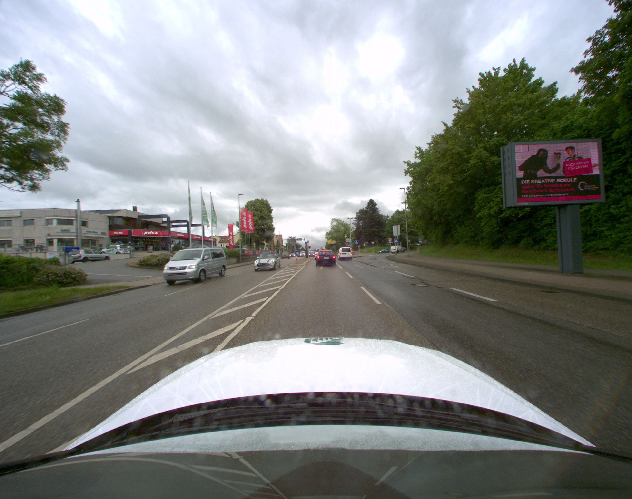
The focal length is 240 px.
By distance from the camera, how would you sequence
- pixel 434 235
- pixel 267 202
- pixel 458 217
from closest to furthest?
pixel 458 217
pixel 434 235
pixel 267 202

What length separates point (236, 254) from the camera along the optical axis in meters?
33.6

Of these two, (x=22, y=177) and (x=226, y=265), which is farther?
(x=226, y=265)

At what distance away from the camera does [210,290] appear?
33.4ft

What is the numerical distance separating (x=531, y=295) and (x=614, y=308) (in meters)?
1.57

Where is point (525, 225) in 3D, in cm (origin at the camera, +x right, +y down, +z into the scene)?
(1548, -169, 1783)

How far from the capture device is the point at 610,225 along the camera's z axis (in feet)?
42.5

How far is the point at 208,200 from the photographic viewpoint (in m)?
28.5

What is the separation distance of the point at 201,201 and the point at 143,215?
29.4 m

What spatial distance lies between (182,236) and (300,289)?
49357 mm

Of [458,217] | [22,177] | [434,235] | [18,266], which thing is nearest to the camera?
[22,177]

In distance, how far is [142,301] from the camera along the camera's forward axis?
8.29 meters

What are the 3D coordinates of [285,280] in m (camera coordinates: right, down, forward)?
(-1.75, 1.60, 11.95)

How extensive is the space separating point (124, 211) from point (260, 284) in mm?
45209

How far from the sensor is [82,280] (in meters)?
13.5

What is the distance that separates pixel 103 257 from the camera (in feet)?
89.1

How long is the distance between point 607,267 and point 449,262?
27.5ft

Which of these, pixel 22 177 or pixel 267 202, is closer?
pixel 22 177

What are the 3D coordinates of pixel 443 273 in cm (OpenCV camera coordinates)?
(698, 142, 1342)

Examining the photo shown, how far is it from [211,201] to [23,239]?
1155 inches

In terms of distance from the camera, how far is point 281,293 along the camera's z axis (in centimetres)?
818

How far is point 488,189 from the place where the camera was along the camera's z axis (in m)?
19.4

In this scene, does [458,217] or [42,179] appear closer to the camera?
[42,179]
